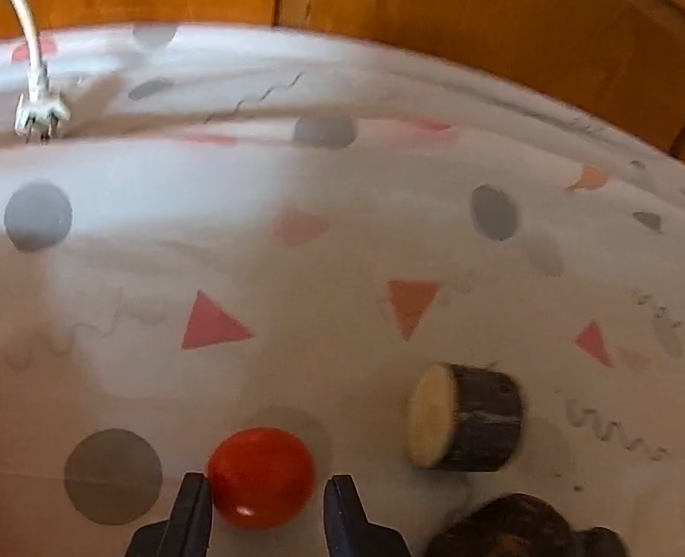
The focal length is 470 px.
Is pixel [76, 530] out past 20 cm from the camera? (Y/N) N
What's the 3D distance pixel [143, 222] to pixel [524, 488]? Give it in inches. 7.2
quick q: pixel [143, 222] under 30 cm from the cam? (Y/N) Y
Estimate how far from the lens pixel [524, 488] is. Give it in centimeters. 15.1
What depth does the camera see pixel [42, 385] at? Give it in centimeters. 12.8
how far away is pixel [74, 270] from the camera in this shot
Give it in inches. 6.3
